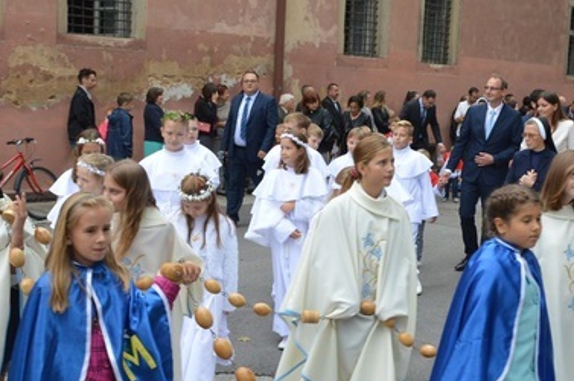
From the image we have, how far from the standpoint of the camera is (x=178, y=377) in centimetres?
520

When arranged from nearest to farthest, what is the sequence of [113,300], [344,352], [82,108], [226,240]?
[113,300] < [344,352] < [226,240] < [82,108]

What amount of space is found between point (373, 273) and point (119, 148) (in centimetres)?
890

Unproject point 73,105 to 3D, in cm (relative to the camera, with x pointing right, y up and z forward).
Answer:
(-287, 113, 1462)

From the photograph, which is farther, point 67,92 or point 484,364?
point 67,92

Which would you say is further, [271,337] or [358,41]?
[358,41]

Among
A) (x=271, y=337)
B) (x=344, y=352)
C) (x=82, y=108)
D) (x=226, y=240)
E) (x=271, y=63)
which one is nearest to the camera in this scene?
(x=344, y=352)

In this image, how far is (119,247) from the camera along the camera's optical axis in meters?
5.39

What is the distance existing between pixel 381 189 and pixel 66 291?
7.26 feet

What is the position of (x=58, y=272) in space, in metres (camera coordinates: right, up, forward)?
(-0.84, -0.30, 3.99)

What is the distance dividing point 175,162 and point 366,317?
3.37 meters

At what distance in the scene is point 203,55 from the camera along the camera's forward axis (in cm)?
1680

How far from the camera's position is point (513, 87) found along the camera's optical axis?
24.1 meters

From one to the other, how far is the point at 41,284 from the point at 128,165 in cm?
142

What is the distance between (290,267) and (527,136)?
10.00ft

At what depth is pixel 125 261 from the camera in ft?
17.9

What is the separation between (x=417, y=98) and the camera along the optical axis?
19386 mm

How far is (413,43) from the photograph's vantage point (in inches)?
830

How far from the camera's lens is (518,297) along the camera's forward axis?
4249 millimetres

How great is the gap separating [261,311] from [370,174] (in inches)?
40.4

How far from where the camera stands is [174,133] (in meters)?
8.45

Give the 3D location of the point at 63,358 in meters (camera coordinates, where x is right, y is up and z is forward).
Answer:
(-0.82, -0.62, 3.95)

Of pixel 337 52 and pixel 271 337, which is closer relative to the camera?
pixel 271 337
